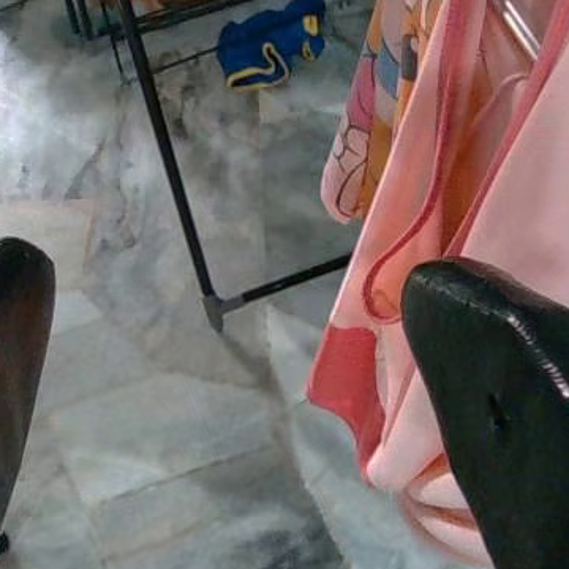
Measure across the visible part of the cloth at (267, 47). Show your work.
True size ≈ 21.2 cm
Endpoints: (221, 64), (321, 29)
Size in pixels = √((321 - 221)² + (64 - 29)²) = 106 px
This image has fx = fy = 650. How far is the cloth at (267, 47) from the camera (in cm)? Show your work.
Distance = focal length · true size / size in pixels = 650 · 21.2 / 106 = 130.0 cm
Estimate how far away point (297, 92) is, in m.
1.231
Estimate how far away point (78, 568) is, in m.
0.772
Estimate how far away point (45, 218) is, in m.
1.115
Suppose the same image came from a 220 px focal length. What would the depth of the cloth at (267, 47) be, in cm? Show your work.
Distance = focal length · true size / size in pixels = 220 · 21.2 / 106 = 44.0 cm
